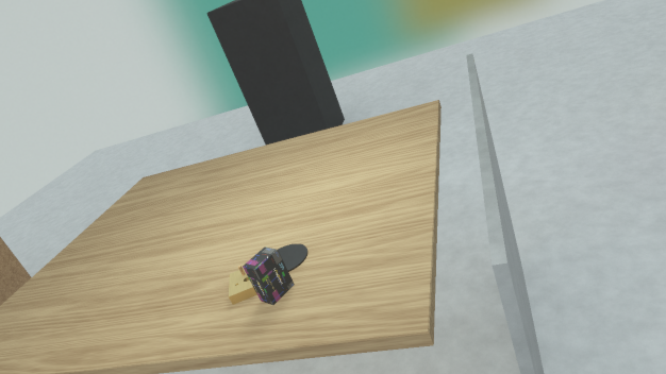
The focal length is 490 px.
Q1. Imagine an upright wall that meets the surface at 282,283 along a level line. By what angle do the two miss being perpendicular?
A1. 90°

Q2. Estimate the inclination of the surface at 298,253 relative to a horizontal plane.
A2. 0°

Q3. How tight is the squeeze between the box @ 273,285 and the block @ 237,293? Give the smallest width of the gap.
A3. 2.5 centimetres

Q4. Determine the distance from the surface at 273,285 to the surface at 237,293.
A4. 9.3 centimetres

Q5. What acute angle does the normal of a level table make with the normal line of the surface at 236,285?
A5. 0°

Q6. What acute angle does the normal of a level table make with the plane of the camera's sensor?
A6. 24°

